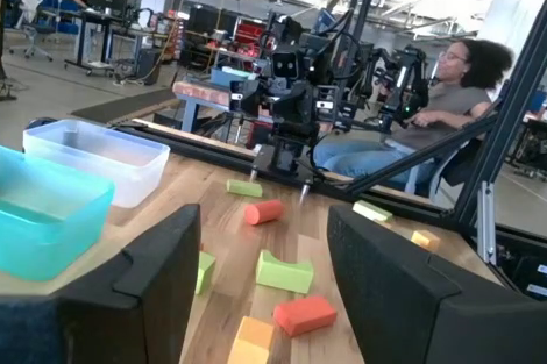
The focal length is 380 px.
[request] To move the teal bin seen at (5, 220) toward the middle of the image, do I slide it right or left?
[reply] Right.
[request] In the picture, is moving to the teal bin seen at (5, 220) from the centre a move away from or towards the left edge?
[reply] Towards.
